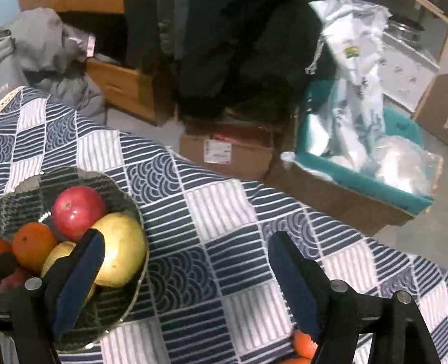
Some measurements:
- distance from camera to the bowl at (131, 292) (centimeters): 22.7
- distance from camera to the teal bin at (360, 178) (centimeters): 43.2
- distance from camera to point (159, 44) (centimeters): 51.7
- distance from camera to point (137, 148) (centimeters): 36.0
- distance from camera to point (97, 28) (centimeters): 75.0
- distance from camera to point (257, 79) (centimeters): 55.5
